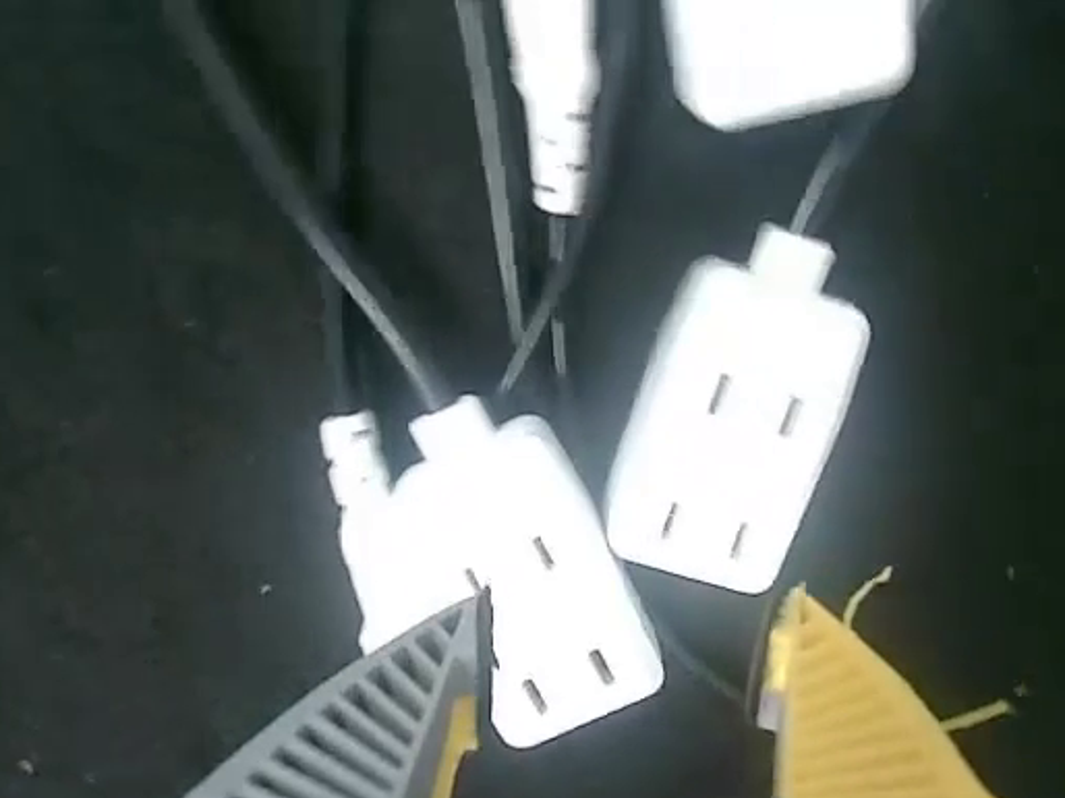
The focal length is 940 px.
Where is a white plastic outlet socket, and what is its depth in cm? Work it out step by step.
Location: (736, 444)
Edges: (680, 577), (799, 237)
Apparent size = √((799 − 680)² + (577 − 237)²) = 360 px
Actual size ≈ 5.5 cm
Depth = focal length × actual size / apparent size = 940 × 5.5 / 360 = 14.4 cm
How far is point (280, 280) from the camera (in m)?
0.154
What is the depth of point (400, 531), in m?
0.146
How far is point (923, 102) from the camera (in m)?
0.146
